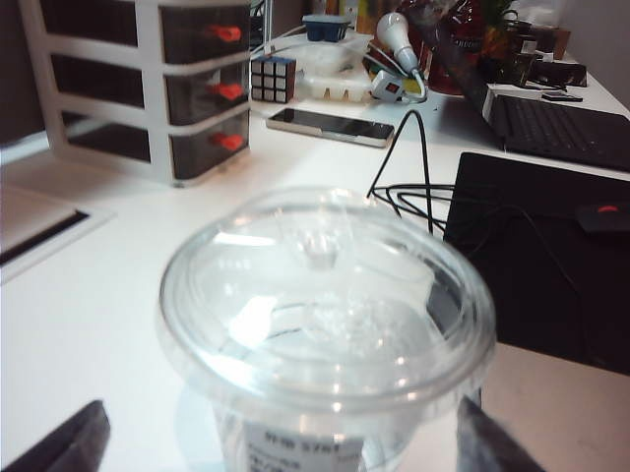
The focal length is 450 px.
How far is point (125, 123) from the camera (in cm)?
40.2
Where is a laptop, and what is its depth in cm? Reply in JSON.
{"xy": [530, 127], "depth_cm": 65.3}
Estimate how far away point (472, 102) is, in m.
0.574
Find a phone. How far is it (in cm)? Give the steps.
Position in the image: (370, 133)
Edges: (271, 117), (391, 137)
Size in pixels = √((391 - 271)² + (137 - 117)²) = 122 px
Real size ≈ 16.2 cm
Depth = focal length × real size / size in pixels = 450 × 16.2 / 122 = 59.8 cm
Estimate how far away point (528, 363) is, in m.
0.226
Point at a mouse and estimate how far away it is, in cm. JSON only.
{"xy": [608, 216], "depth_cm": 38.5}
